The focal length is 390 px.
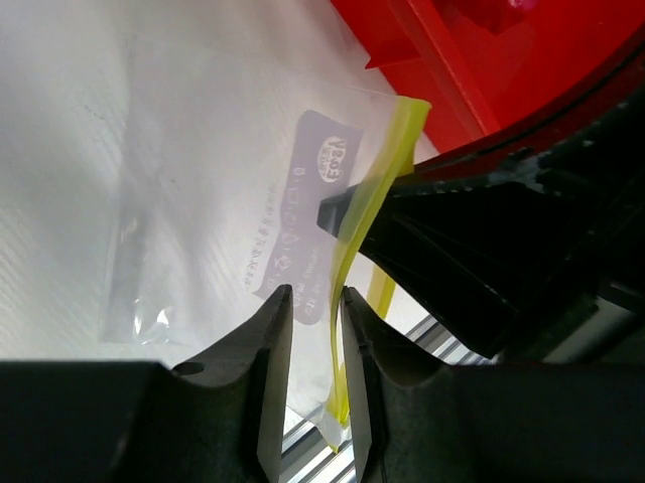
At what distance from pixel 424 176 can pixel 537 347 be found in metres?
0.058

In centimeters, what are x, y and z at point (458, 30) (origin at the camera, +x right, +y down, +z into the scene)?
(10.6, -16.9, 30.7)

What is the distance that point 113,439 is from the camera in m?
0.030

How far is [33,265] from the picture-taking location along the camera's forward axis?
192 mm

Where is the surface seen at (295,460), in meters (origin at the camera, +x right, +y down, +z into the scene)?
(-0.023, 0.177, 0.321)

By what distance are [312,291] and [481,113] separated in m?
0.162

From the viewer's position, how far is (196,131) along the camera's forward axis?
22.0 centimetres

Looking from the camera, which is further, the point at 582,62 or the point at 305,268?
the point at 582,62

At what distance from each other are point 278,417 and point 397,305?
10.01 inches

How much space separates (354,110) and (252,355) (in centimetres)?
22.8

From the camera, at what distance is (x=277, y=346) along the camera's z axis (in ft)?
0.323

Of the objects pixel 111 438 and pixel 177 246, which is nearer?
pixel 111 438

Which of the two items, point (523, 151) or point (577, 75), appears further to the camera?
point (577, 75)

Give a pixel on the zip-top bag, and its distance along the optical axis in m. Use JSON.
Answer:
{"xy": [202, 201], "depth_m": 0.230}

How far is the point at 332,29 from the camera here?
0.822ft

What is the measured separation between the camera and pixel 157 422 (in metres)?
0.036

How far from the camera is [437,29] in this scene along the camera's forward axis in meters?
0.199

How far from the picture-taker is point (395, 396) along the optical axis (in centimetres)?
5.1
